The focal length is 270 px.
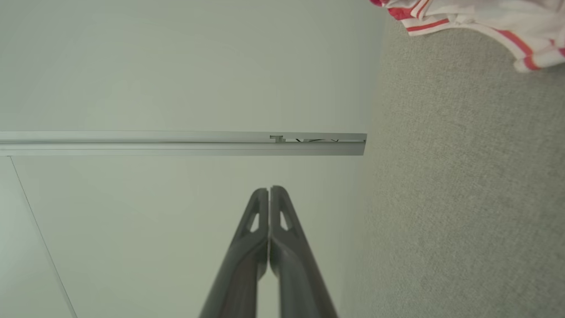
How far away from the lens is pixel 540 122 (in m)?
0.143

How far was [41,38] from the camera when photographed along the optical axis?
61.2cm

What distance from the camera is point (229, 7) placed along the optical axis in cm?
62.5

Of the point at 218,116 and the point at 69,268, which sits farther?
the point at 69,268

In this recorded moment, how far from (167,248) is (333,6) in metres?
0.841

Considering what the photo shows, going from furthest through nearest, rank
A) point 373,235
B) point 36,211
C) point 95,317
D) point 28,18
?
1. point 95,317
2. point 36,211
3. point 28,18
4. point 373,235

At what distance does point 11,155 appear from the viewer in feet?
2.370

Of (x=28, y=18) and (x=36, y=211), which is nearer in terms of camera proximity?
(x=28, y=18)

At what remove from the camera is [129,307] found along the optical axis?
96.1cm

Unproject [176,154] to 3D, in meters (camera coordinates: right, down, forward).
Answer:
(-0.302, -0.012, 0.753)

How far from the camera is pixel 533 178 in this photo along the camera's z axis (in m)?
0.145

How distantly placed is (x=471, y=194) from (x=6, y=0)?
93.8 centimetres

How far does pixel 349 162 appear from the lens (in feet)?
2.606

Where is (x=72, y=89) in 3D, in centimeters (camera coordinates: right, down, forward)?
(-53.7, -17.9, 66.3)

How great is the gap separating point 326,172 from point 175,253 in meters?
0.561

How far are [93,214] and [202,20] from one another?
66.3 centimetres

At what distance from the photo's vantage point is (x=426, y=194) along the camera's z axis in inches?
9.37

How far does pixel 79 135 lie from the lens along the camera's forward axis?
0.708 m

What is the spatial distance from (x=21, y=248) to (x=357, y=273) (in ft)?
3.577

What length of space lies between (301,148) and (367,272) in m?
0.440

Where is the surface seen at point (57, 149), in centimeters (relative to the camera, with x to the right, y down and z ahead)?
(-63.1, -2.8, 71.6)

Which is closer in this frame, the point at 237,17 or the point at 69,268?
the point at 237,17

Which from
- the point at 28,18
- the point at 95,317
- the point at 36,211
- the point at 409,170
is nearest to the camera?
the point at 409,170
